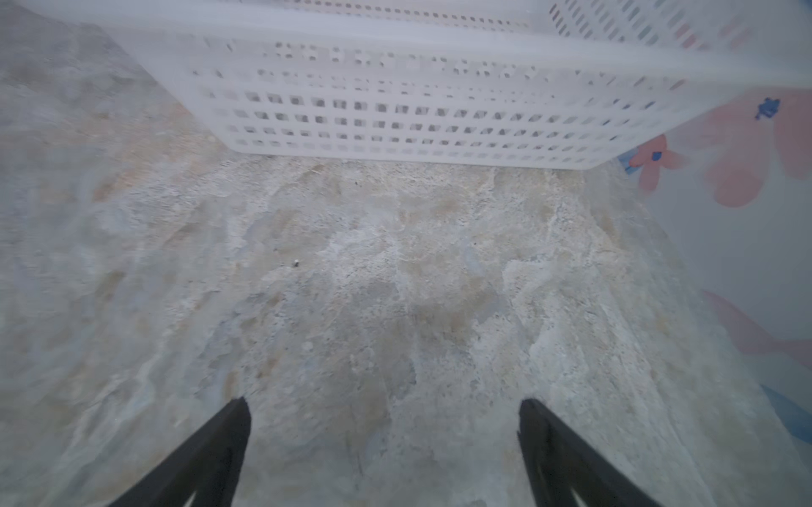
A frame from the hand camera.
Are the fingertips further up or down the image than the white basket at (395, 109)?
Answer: down
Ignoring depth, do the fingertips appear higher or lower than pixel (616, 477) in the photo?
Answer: higher
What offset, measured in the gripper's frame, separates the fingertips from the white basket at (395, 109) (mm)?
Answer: right: 2, up: 84 and forward: 107
